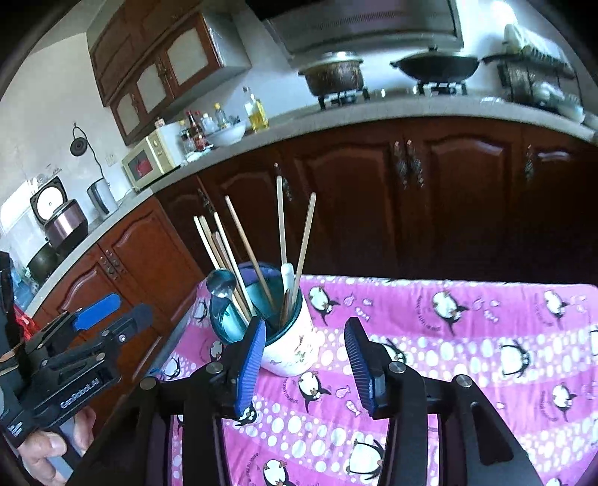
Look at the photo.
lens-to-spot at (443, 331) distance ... 0.26 m
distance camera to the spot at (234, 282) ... 0.29 m
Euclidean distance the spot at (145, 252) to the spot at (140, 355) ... 0.55 m
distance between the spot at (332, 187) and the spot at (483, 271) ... 0.66 m
